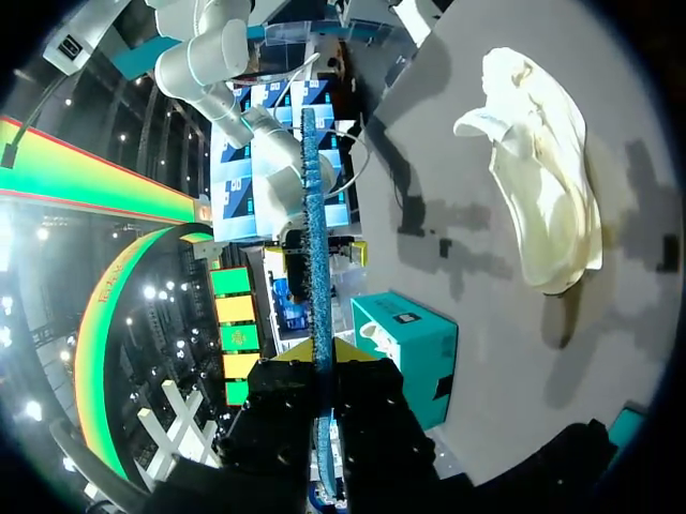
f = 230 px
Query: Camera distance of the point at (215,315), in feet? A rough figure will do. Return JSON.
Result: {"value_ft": 23}
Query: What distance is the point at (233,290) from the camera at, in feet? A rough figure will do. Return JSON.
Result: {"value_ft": 23}
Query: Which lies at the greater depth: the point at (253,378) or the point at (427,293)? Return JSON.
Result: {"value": "point at (427,293)"}
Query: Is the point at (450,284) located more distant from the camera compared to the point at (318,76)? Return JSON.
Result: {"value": false}
